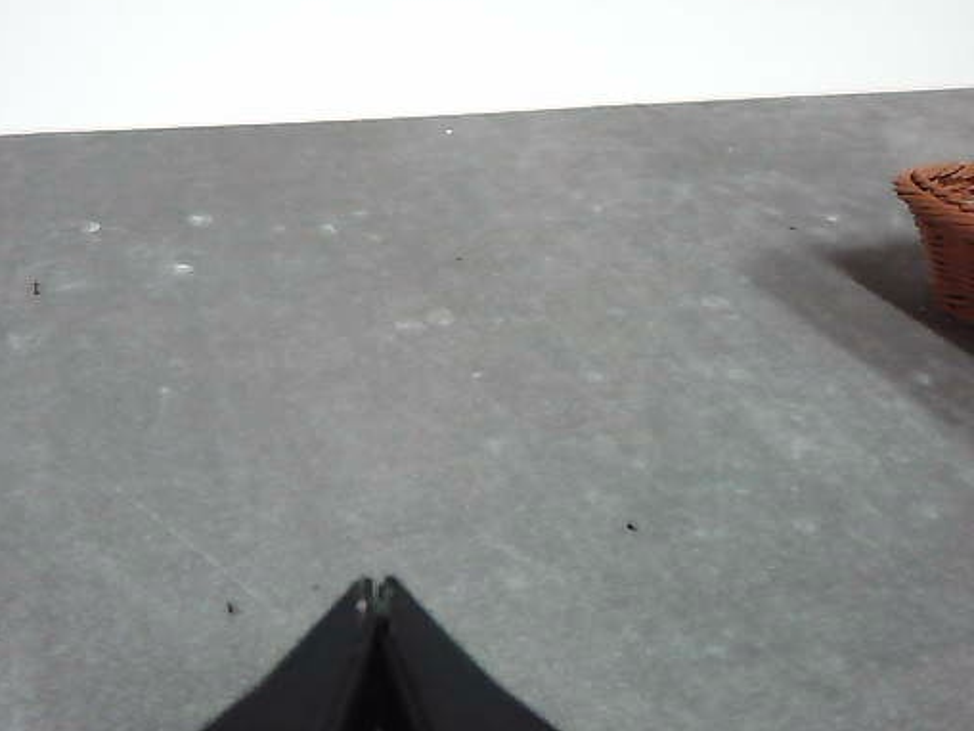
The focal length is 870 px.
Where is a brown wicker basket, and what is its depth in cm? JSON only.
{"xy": [938, 190], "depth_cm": 44.8}
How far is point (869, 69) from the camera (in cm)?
83.8
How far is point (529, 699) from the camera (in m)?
0.255
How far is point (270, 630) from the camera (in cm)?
27.3
